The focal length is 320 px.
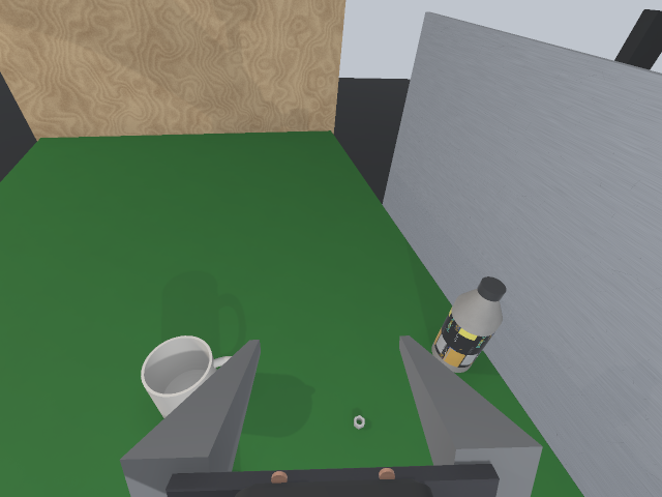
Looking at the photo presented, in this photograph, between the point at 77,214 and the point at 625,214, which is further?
the point at 77,214

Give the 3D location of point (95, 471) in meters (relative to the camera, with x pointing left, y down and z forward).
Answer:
(0.258, 0.244, 0.354)

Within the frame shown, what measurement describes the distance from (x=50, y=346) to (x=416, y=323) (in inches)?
21.55

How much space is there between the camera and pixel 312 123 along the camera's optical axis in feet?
3.647

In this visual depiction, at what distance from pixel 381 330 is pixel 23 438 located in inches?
18.47

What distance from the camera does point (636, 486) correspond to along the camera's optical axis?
0.578 meters

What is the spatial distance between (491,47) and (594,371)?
0.744 metres

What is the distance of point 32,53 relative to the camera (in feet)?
2.631

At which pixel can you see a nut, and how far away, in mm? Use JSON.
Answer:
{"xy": [359, 418], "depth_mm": 415}

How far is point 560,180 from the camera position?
648 mm

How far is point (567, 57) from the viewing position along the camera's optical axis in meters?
0.606

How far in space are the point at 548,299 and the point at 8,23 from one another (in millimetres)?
1388

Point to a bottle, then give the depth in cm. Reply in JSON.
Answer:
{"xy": [470, 325], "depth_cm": 41.3}

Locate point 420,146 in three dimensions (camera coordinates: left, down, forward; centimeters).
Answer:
(-30.9, -35.1, 111.3)

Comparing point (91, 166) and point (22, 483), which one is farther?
point (91, 166)

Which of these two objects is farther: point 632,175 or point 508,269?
point 508,269

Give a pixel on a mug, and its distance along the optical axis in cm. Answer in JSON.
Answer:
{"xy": [178, 371], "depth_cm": 43.2}

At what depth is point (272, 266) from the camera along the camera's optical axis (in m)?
0.613

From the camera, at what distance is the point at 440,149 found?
3.313ft

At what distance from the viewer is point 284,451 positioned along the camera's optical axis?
0.383m
